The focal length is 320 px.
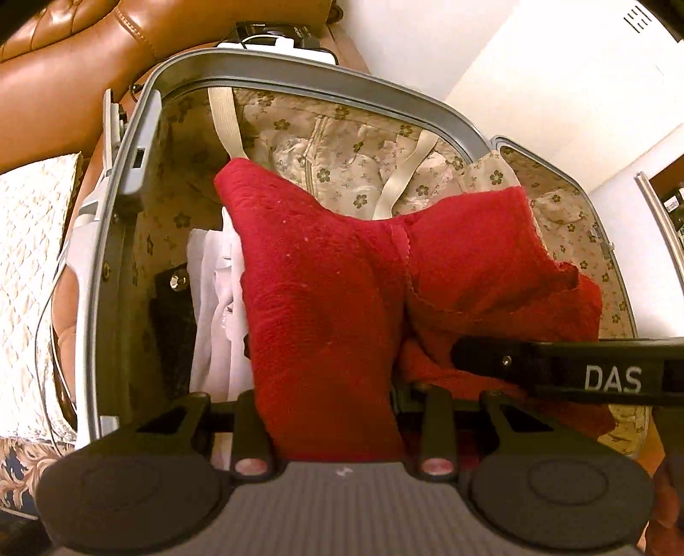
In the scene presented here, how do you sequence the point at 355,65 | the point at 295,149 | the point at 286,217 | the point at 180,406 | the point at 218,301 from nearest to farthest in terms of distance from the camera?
the point at 180,406, the point at 286,217, the point at 218,301, the point at 295,149, the point at 355,65

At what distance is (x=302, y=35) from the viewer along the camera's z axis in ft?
1.259

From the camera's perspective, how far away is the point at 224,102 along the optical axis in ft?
0.735

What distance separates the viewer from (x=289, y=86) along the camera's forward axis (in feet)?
0.790

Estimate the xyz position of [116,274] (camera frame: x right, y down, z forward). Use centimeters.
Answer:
(-11.2, -1.2, 12.7)

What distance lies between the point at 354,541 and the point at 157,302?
0.207 metres

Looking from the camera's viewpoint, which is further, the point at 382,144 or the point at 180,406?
the point at 382,144

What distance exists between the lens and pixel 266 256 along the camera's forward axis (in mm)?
99

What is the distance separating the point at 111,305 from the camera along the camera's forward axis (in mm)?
119

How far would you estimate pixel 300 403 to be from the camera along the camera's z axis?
0.082 meters

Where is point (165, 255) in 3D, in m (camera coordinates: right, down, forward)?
(-0.150, -0.037, 0.234)

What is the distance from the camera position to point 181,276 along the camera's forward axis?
0.649 ft

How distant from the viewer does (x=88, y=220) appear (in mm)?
114

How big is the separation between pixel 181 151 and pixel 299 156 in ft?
0.421

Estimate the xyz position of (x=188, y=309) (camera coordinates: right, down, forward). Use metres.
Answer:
(-0.104, 0.007, 0.193)

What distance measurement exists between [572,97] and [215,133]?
2.650ft

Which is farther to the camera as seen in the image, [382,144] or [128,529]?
[382,144]

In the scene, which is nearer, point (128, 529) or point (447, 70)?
point (128, 529)

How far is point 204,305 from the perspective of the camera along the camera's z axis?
18.5cm

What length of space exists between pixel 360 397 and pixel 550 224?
0.588 metres

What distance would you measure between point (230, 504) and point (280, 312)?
0.183 feet

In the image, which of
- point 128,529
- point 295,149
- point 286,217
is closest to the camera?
point 128,529

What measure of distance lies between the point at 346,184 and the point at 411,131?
0.097 metres
